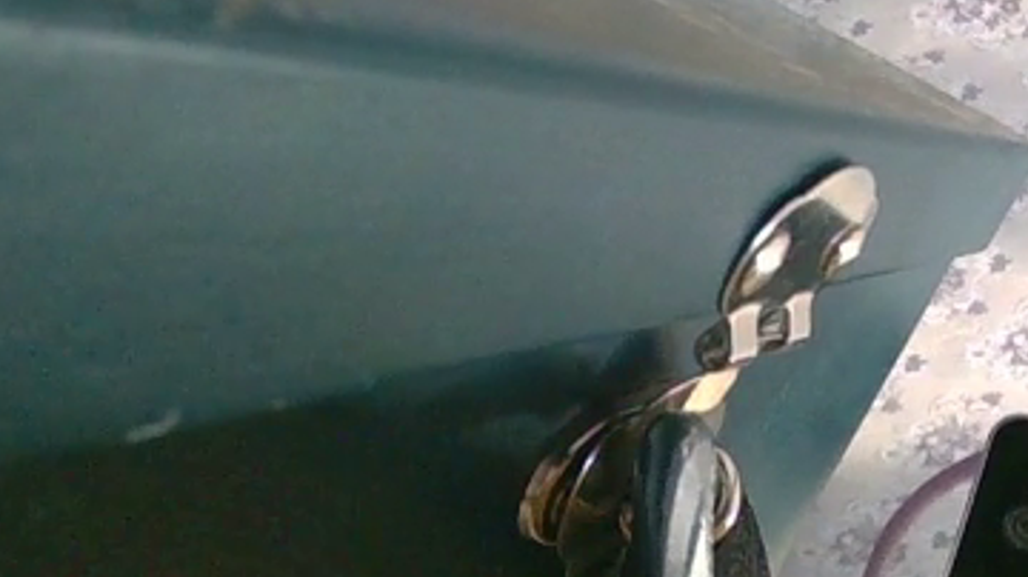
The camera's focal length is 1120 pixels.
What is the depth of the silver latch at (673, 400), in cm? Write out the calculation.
True size ≈ 3.8 cm
Opposite edges: (552, 543), (869, 171)
Apparent size = √((869 − 552)² + (543 − 171)²) = 489 px
Depth = focal length × true size / apparent size = 1120 × 3.8 / 489 = 8.7 cm
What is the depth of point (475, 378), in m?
0.064
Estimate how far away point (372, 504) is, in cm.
6.3
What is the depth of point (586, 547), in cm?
9.0
